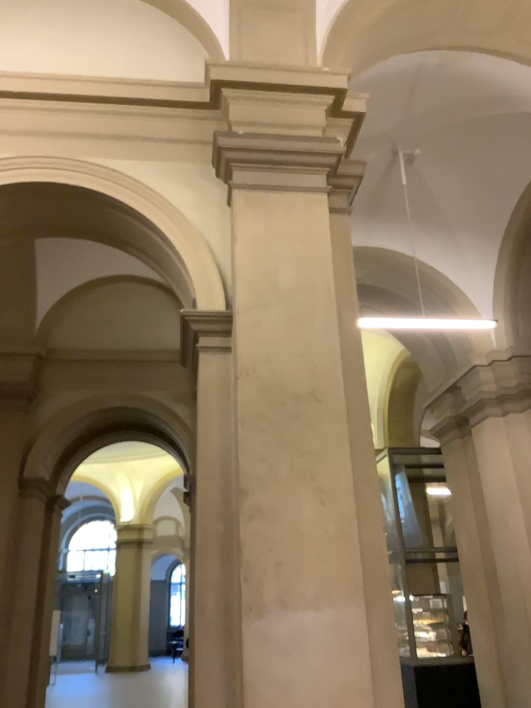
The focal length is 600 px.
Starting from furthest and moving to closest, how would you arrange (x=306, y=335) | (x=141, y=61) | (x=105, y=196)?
(x=141, y=61)
(x=105, y=196)
(x=306, y=335)

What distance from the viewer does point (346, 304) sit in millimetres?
3223

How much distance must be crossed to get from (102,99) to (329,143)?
1.39m

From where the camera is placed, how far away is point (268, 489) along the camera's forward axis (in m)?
2.69

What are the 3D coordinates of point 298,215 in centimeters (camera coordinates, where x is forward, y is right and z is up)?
(333, 19, 73)

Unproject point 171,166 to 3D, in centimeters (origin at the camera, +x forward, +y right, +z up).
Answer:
(358, -56, 109)

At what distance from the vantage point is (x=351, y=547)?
266cm

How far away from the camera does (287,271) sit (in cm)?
318

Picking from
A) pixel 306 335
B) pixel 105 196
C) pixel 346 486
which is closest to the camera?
pixel 346 486

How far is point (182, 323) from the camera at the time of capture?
3.23m

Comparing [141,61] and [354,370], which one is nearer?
[354,370]

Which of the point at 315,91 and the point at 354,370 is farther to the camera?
the point at 315,91

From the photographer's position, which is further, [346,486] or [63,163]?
[63,163]

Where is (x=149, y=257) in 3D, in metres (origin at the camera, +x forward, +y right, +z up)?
(3.70, -0.71, 0.56)

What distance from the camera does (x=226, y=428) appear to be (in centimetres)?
290

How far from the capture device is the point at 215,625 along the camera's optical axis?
2.67m

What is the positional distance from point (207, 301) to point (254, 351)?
45 centimetres

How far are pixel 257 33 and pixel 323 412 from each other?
8.20 ft

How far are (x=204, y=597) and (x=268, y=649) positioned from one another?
453 millimetres

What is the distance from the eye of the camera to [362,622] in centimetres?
253

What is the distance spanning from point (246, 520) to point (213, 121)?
239cm

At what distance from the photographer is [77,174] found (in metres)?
3.47

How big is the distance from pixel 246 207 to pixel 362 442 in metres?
1.43
